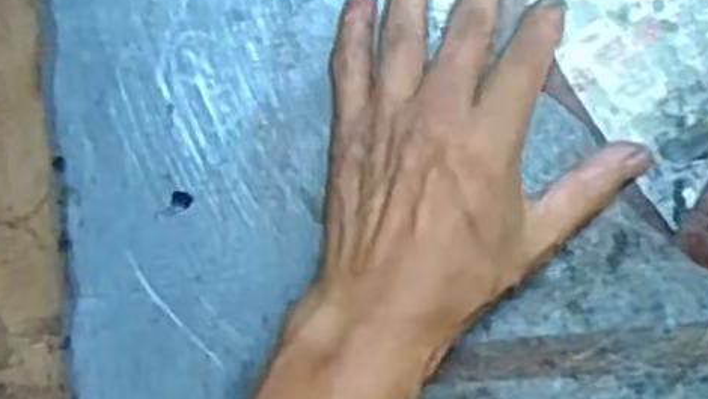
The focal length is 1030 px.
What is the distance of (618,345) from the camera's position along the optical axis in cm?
42.7

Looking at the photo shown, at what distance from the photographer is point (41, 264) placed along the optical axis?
18.45 inches

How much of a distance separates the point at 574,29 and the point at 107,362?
0.248 metres

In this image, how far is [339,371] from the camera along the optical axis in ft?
1.202

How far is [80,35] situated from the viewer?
0.453m

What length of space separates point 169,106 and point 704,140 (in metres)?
0.228

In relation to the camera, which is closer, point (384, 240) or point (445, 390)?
point (384, 240)

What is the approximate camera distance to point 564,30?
0.424 m

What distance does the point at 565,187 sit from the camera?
0.401 metres

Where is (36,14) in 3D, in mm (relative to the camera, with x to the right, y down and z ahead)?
(-144, -84, 459)

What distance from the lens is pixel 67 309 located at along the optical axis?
46.3 centimetres

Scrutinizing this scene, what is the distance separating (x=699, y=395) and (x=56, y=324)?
10.92 inches

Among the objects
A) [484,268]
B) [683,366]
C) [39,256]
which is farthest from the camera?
[39,256]

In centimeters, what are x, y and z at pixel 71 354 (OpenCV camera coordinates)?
(-12.5, 6.8, 46.4)

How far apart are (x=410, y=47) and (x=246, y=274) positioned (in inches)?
5.00

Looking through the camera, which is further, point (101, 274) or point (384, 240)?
point (101, 274)

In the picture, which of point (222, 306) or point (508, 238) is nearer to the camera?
point (508, 238)

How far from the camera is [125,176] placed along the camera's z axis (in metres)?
0.455

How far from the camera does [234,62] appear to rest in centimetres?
44.8

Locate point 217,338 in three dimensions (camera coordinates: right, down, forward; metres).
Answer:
(-0.059, 0.060, 0.453)

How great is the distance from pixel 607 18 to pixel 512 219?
0.100m

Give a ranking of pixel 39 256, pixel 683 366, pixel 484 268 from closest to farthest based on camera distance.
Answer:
pixel 484 268
pixel 683 366
pixel 39 256

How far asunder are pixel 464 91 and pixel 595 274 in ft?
0.335
